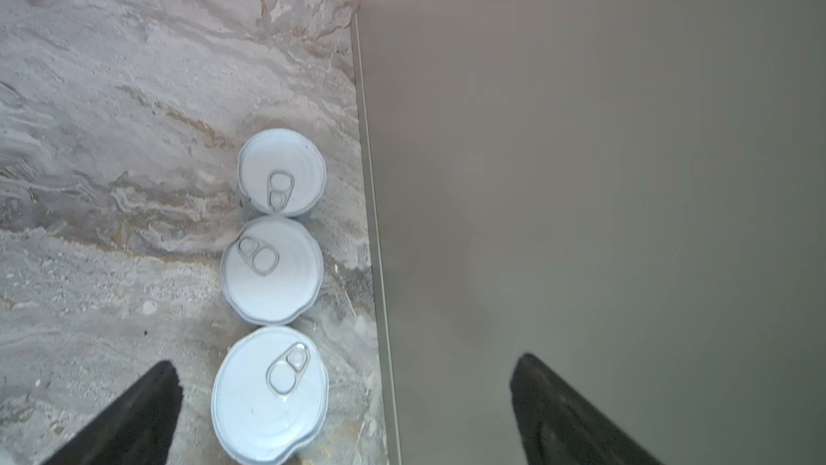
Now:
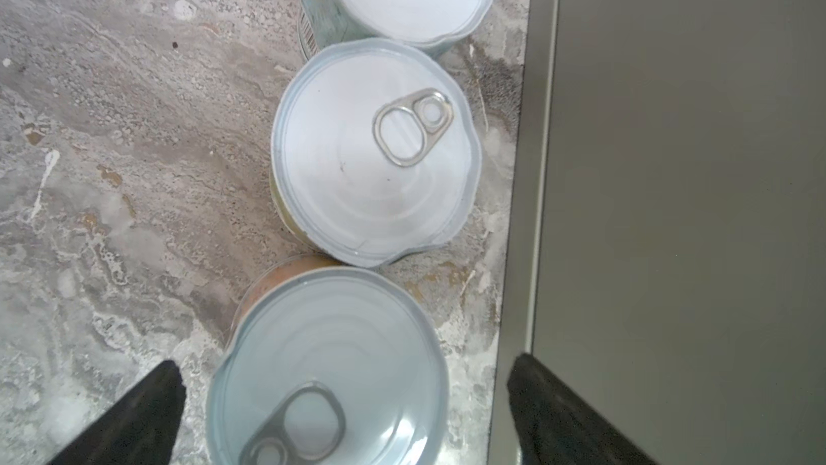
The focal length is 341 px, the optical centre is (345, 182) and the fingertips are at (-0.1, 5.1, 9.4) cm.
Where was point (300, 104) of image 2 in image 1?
[225, 382]
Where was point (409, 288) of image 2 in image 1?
[321, 451]
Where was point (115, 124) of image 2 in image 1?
[111, 401]
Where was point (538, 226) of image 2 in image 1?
[393, 381]
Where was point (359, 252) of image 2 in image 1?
[267, 460]
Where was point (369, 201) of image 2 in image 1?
[269, 425]
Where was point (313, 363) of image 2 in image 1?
out of view
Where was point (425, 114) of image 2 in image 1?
[294, 360]
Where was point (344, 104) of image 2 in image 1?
[248, 373]
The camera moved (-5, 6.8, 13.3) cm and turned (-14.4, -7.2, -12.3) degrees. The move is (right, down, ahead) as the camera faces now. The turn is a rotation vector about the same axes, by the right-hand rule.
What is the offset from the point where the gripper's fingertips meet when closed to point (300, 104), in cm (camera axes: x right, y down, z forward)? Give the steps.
In image 1: (225, 382)
Lens distortion: small, but non-square pixels can throw off triangulation
Depth ≈ 11.3 cm
Right of the camera ≈ -1.5 cm
Down from the camera ≈ -2.4 cm
From the fingertips = (right, down, depth) - fingertips = (-1.5, -2.4, 11.3) - (-0.1, 5.1, 9.4) = (-1.4, -7.5, 1.9) cm
Between the fingers? no
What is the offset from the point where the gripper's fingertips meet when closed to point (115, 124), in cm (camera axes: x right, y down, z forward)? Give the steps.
In image 1: (111, 401)
Lens distortion: small, but non-square pixels can throw off triangulation
Depth ≈ 15.4 cm
Right of the camera = (x - centre x) * depth / focal length = (115 - 345) * 15.4 / 341 = -10.4 cm
Down from the camera = (y - centre y) * depth / focal length = (124 - 182) * 15.4 / 341 = -2.6 cm
From the fingertips = (right, down, depth) - fingertips = (-10.4, -2.6, 15.4) - (-0.1, 5.1, 9.4) = (-10.3, -7.7, 6.0) cm
Between the fingers? no
